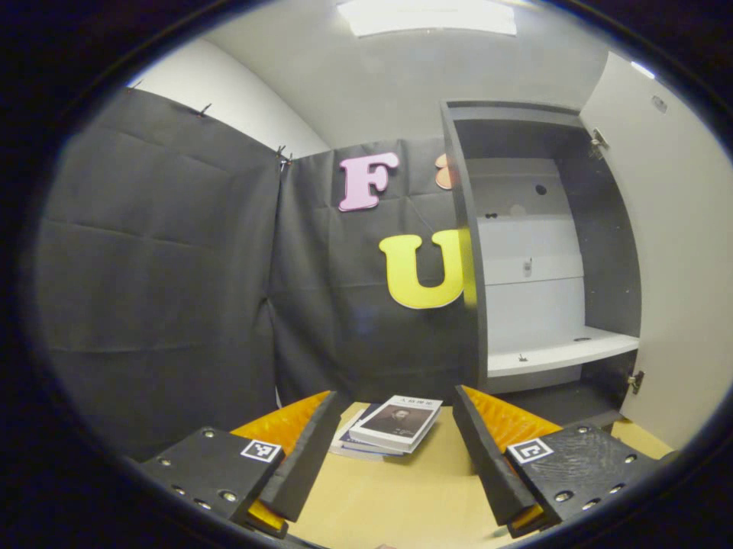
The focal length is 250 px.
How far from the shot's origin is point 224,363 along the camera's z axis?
0.739 metres

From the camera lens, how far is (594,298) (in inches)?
17.03

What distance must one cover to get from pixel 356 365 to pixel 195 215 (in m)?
0.958

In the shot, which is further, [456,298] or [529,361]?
[456,298]

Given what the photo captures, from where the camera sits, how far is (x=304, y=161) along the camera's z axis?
1202mm

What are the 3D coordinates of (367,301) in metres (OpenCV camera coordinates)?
(0.003, 0.121, 0.956)

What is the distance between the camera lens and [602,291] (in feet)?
1.316

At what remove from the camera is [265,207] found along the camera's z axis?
1.091 metres

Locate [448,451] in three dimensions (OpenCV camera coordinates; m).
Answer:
(0.209, 0.565, 0.485)

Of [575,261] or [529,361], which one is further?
[575,261]

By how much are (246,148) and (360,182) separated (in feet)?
2.123

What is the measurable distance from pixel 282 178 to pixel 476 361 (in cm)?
131.6

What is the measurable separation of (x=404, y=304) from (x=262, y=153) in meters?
1.146

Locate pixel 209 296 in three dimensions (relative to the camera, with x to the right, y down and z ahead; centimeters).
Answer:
(-59.8, 8.9, 78.5)

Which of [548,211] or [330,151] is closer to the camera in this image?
[548,211]

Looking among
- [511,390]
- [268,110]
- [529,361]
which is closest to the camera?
[529,361]

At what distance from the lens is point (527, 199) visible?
0.577 metres

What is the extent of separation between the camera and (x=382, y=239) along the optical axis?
0.994 meters

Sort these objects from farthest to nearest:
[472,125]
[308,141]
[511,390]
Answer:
[308,141]
[511,390]
[472,125]

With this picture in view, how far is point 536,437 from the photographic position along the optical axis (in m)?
0.065

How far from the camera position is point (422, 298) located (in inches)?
35.21

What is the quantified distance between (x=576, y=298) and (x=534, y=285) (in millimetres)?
146

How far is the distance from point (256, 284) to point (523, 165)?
1138 mm
